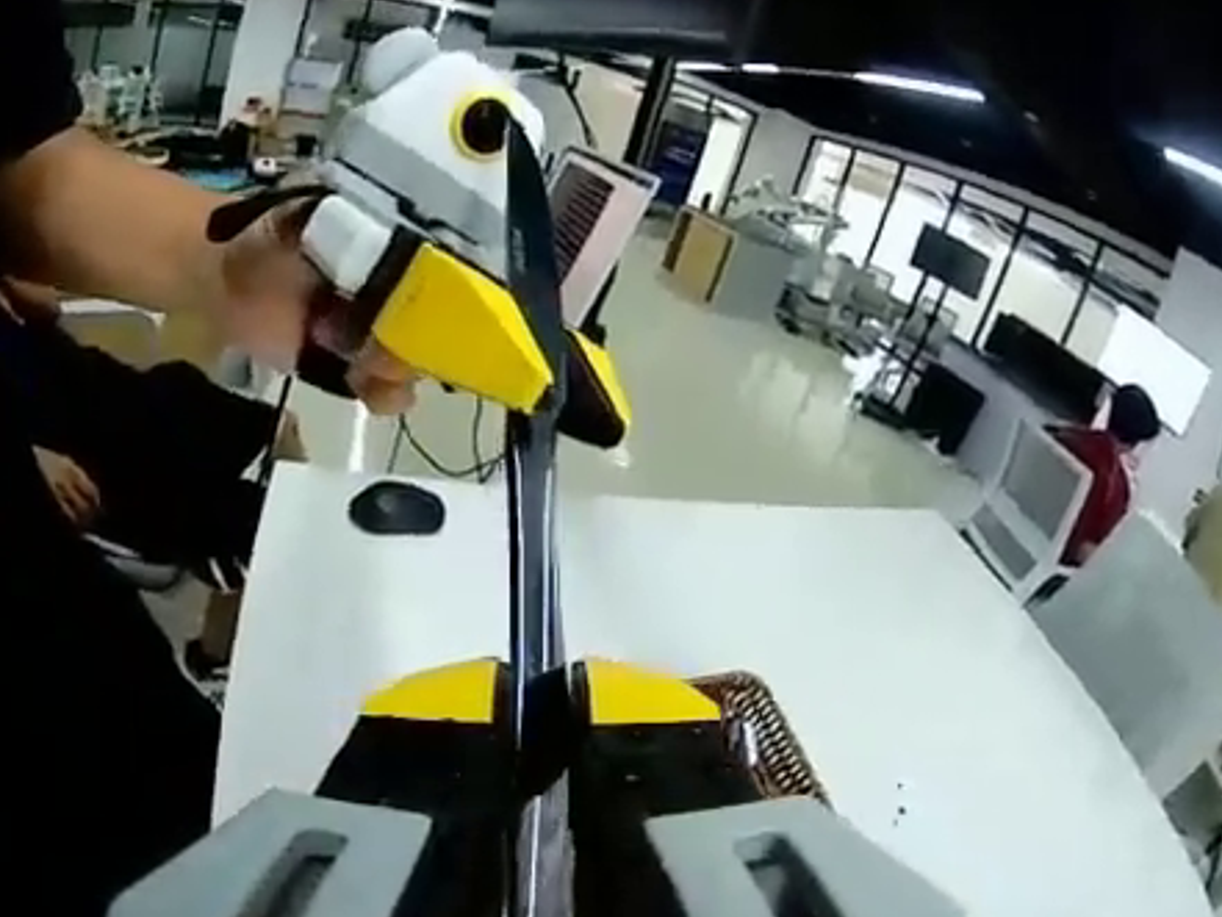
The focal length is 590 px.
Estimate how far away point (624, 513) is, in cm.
73.4
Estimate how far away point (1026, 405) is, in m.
3.154
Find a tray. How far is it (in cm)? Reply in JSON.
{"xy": [777, 743], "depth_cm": 42.0}
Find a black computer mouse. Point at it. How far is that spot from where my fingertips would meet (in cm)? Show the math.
Where the fingertips would meet: pixel (583, 636), depth ≈ 12.8 cm
Black computer mouse: pixel (397, 505), depth ≈ 59.1 cm
Ahead = object depth − fingertip depth = 59.1 − 12.8 = 46.3 cm
Right of the fingertips ≈ -15.4 cm
Down from the fingertips ≈ 5.7 cm
Total distance = √(ahead² + right² + down²) = √(46.3² + (-15.4)² + 5.7²) = 49.1 cm
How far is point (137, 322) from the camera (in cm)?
93.3
